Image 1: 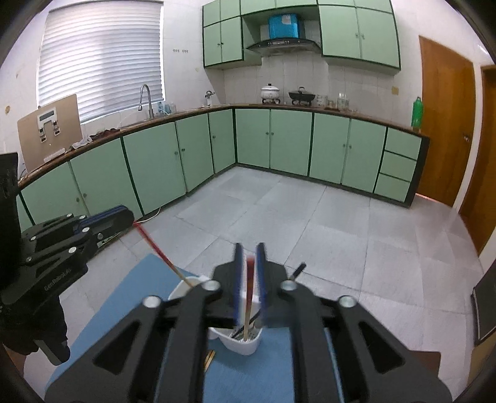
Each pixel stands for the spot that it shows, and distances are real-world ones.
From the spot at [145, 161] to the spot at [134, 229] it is 0.6 metres.
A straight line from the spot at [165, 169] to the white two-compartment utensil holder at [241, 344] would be 1.5 metres long.
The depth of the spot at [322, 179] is 1.9 metres.
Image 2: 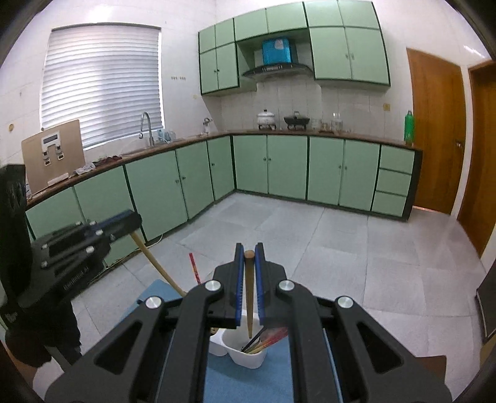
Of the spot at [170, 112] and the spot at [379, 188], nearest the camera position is the spot at [379, 188].
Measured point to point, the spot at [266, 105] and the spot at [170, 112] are 1.2 metres apart.
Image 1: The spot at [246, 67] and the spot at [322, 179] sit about 1.8 metres from each other.
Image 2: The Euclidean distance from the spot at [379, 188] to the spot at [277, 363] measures 1.8 metres.
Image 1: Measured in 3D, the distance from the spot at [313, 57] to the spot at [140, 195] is 2.3 metres.
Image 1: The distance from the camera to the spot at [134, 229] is 1.4 metres.
